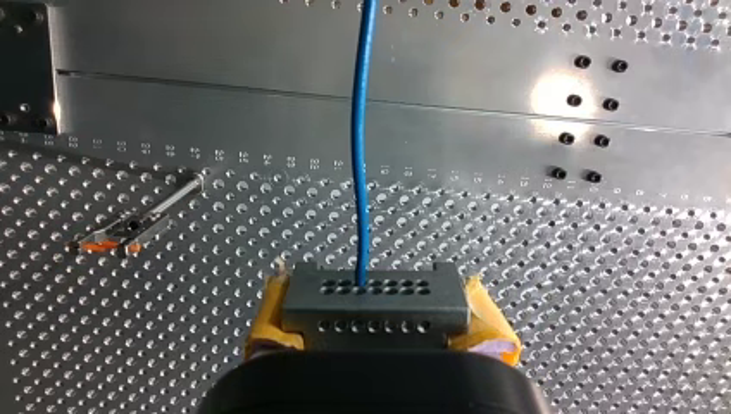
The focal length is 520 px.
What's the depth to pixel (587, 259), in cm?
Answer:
Around 46.6 centimeters.
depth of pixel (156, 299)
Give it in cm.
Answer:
Around 47.4 centimeters.
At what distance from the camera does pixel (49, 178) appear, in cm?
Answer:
Around 43.9 centimeters.
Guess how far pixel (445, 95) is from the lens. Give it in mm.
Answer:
Around 421 millimeters.
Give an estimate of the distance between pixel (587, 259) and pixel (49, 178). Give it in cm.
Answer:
Around 47.1 centimeters.
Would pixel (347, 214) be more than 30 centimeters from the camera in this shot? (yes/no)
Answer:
Yes.
